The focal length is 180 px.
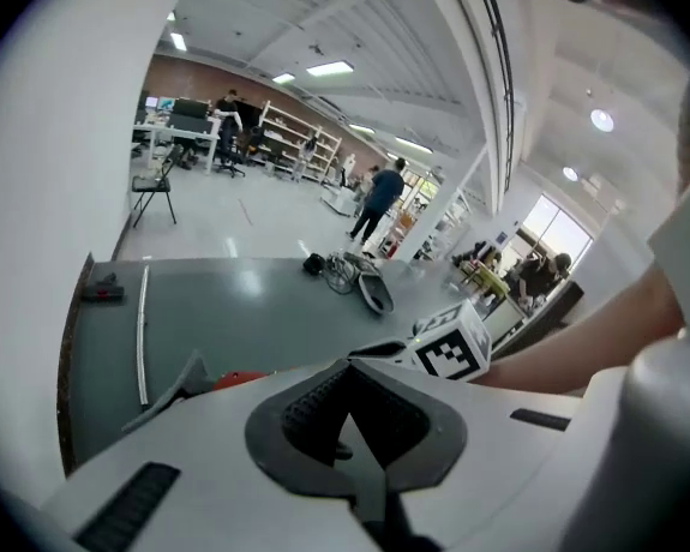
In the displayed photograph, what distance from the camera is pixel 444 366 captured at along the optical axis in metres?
0.17

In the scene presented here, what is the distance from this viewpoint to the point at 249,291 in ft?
3.61

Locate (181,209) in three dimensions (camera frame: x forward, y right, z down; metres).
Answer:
(1.753, -2.066, -0.829)

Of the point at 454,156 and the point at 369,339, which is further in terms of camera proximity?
the point at 454,156

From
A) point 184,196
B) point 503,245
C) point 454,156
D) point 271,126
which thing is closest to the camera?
point 184,196

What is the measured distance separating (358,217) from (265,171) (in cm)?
329.9

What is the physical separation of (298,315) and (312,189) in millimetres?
5589

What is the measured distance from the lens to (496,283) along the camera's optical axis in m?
3.64

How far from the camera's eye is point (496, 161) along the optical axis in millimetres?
2561

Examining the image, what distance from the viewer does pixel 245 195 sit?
292.1cm

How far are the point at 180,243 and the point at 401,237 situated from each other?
11.690 feet

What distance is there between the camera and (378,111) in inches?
138.55

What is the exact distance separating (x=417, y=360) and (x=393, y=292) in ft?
6.35

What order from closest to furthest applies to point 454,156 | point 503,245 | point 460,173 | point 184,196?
point 184,196
point 460,173
point 454,156
point 503,245

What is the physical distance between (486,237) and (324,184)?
6608 millimetres

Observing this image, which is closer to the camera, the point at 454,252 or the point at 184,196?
the point at 184,196

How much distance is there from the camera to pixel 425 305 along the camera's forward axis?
221.6 cm

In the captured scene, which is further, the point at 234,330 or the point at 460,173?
the point at 460,173

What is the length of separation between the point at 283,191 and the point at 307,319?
3.97m

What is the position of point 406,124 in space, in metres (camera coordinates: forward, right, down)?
(3.543, 1.511, -3.760)

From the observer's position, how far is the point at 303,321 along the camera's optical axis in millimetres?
1147

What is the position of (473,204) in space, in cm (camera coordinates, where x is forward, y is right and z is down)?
(595.0, 505.8, -279.8)

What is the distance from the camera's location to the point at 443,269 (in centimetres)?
447.6
